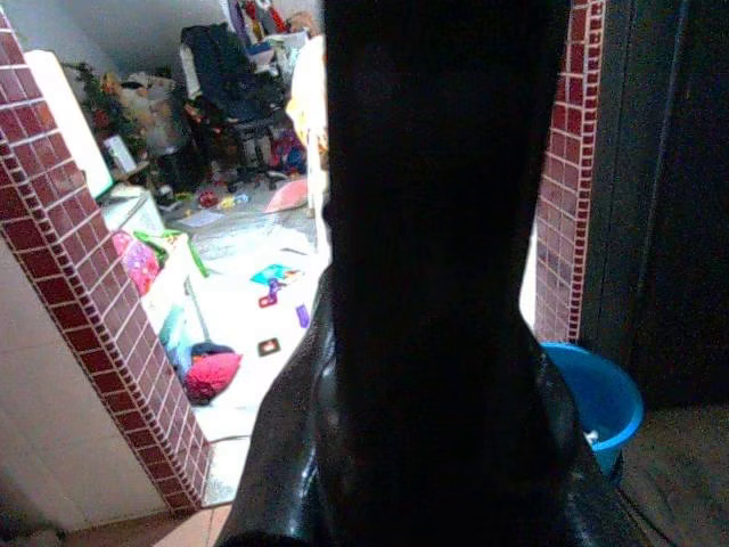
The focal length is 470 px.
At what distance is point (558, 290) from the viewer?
95.6cm

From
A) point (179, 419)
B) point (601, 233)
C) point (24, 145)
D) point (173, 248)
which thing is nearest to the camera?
point (24, 145)

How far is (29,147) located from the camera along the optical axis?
69.4 cm

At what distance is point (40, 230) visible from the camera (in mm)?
695

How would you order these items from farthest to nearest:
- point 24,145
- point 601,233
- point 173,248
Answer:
point 173,248 > point 601,233 > point 24,145

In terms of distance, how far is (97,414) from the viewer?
2.863ft

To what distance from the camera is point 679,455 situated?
0.941m

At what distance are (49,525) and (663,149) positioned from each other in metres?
1.426

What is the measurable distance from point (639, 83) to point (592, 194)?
18.1cm

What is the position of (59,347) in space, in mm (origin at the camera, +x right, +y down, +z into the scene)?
(-527, 132, 794)

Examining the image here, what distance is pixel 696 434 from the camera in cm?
97.2

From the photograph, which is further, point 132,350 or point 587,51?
point 132,350

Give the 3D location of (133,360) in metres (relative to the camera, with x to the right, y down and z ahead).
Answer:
(-0.439, 0.171, 0.872)

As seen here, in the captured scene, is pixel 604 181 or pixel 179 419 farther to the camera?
pixel 179 419

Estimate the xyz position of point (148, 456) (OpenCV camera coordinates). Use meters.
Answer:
(-0.440, 0.376, 0.933)

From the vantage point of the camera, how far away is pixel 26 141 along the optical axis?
69.1 cm

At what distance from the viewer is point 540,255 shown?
101.1 centimetres

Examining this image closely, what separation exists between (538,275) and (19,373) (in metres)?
1.034

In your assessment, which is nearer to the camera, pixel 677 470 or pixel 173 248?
pixel 677 470

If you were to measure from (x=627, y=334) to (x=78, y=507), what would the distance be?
121.7 centimetres

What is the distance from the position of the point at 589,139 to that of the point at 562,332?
41.1cm

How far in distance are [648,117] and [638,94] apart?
45mm

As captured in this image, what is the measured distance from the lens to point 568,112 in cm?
79.4
